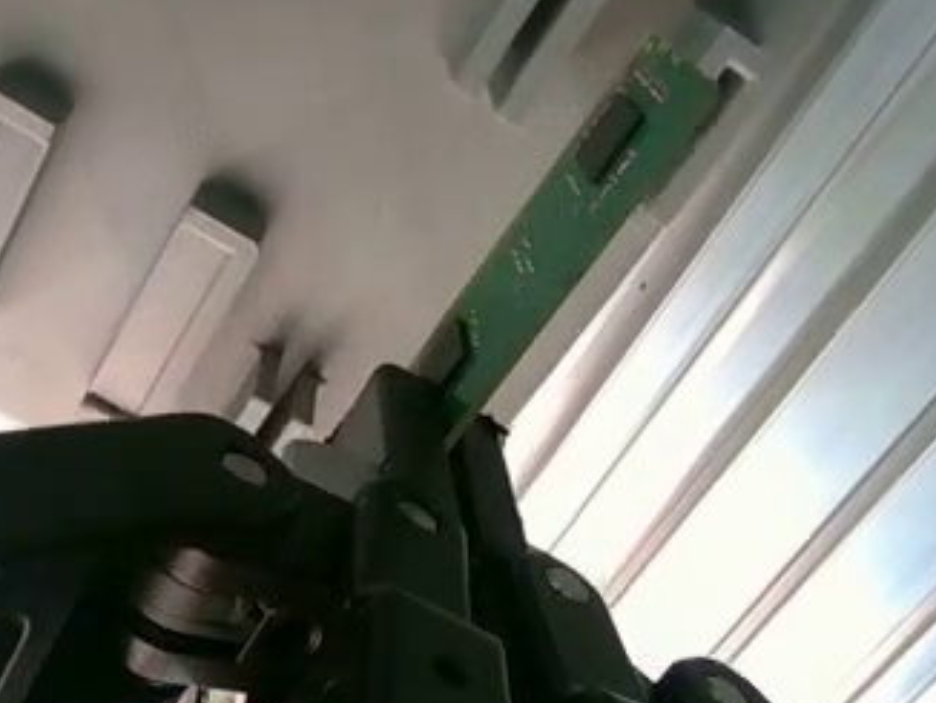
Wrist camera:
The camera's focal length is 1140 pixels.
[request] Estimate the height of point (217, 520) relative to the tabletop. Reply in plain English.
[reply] It's 15.2 centimetres up.
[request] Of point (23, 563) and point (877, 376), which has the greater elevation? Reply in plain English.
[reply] Point (23, 563) is higher.
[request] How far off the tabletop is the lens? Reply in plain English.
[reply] The camera is at 24.4 centimetres.
